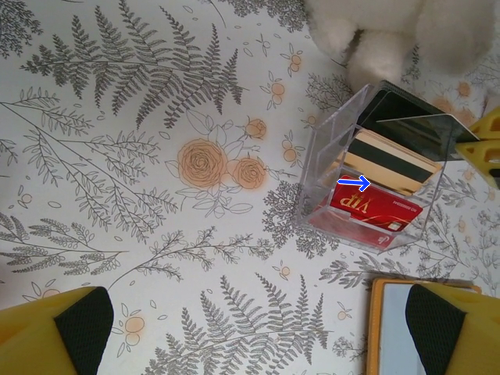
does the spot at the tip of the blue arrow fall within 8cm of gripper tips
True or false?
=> False
